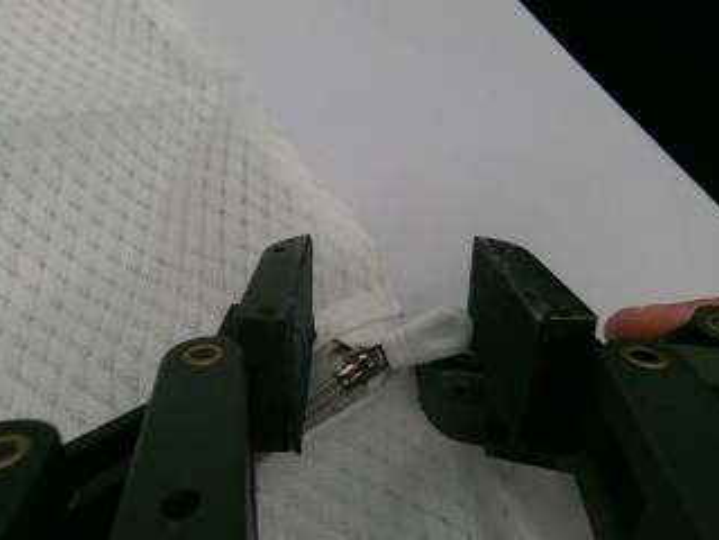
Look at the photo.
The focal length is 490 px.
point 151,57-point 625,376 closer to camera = point 625,376
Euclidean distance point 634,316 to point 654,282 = 125 mm
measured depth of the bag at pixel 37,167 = 143 mm
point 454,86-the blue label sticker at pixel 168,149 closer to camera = not in view
